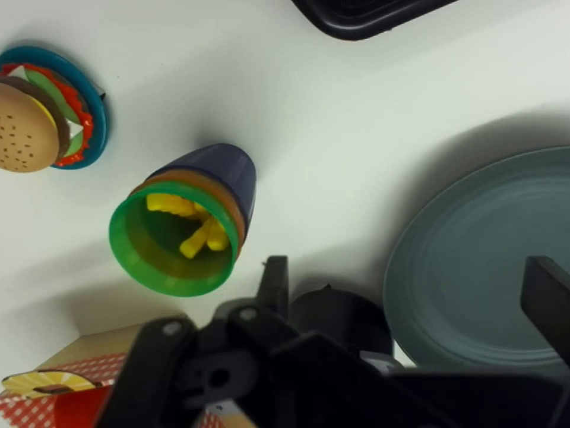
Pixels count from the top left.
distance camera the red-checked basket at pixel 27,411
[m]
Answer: 0.440 m
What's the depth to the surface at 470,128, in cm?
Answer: 31.1 cm
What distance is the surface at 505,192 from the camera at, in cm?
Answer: 32.2 cm
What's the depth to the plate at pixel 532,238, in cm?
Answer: 33.9 cm
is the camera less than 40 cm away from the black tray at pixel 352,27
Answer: yes
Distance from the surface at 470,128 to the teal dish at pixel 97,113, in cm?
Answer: 28.3 cm
